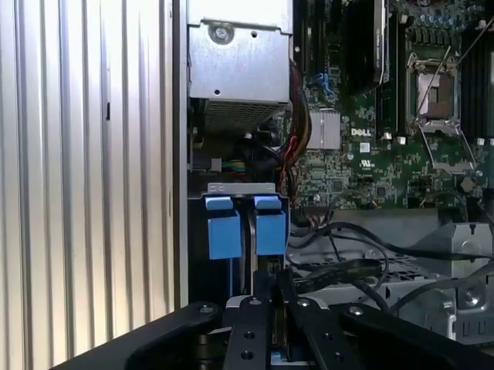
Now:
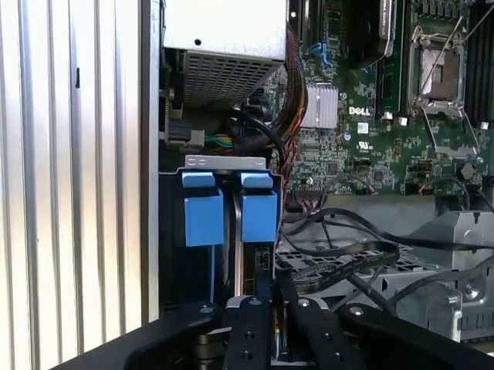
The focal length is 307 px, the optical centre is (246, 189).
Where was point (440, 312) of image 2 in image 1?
[437, 317]
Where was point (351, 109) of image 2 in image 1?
[353, 130]
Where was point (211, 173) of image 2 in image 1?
[229, 198]
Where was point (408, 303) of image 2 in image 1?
[409, 309]
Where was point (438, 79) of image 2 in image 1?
[434, 99]
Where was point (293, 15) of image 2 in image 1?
[297, 49]
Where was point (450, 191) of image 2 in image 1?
[451, 204]
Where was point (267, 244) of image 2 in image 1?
[278, 257]
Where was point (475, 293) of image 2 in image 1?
[476, 300]
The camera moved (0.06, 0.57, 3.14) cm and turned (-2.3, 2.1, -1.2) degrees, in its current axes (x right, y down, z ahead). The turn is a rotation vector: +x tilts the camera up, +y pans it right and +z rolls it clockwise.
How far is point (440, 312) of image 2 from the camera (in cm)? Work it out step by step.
Same point in image 1: (437, 317)
Lens distortion: small
With the camera's turn undone = (437, 317) rotated by (2.3, -2.1, 1.2) degrees = (416, 304)
Shift in x = 416 − 440 = -24 px
Pixels from centre = 416 − 246 = 170 px
Depth = (focal length × move right − pixels from centre × move ahead) ÷ shift = (307 × 0.06 − 170 × 3.14) ÷ (-24) = (18.42 − 533.8) ÷ (-24) = -515.38 ÷ (-24) = 21.5 cm
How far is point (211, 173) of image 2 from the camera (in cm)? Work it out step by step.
Same point in image 1: (229, 198)
Lens distortion: small
With the camera's turn undone = (229, 198) rotated by (2.3, -2.1, 1.2) degrees = (218, 185)
Shift in y = 185 − 173 = 12 px
Pixels from centre = 185 − 189 = -4 px
Depth = (focal length × move down − pixels from centre × move ahead) ÷ shift = (307 × 0.57 − (-4) × 3.14) ÷ 12 = (174.99 − (-12.56)) ÷ 12 = 187.55 ÷ 12 = 15.6 cm
